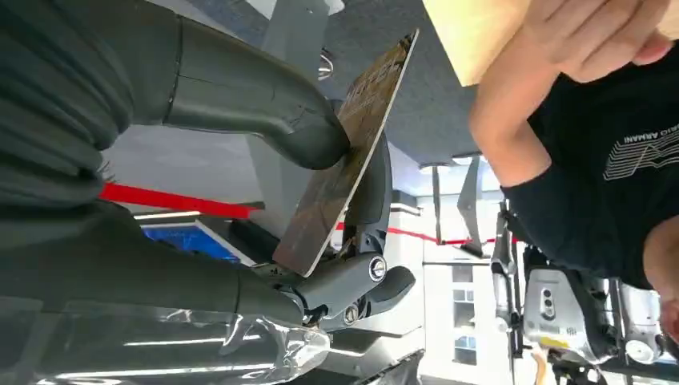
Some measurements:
Depth comparison of the spot at (548, 275) and the spot at (398, 208): the farther is the spot at (398, 208).
The camera sees the spot at (191, 241) at a depth of 23.4 ft.
The camera sees the spot at (429, 222) at a depth of 18.4 ft.
The distance between the lens and the spot at (356, 32) is 5.1 ft.
The spot at (271, 209) appears at a camera distance of 3.6 ft.
